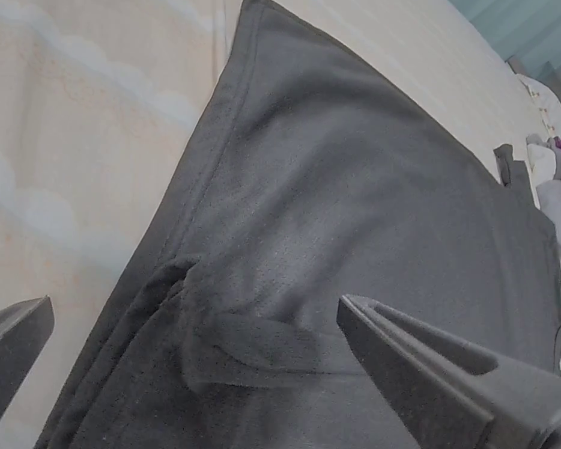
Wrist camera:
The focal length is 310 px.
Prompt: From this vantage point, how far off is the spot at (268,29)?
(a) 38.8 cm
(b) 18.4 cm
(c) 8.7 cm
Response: (b) 18.4 cm

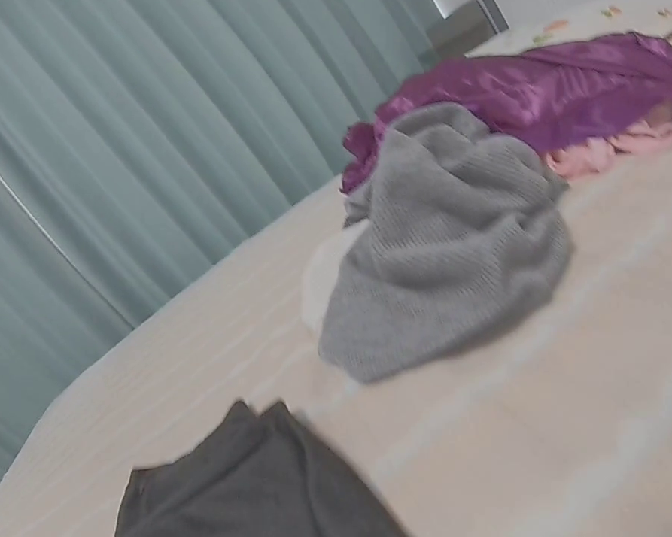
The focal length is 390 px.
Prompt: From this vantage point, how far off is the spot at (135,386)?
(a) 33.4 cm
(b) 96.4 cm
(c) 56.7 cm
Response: (c) 56.7 cm

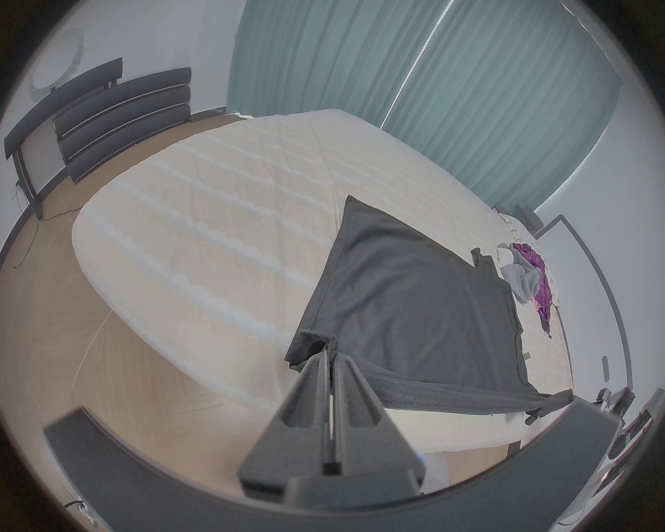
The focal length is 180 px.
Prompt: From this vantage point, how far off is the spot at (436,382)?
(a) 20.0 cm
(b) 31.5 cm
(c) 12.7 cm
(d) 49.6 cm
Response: (a) 20.0 cm

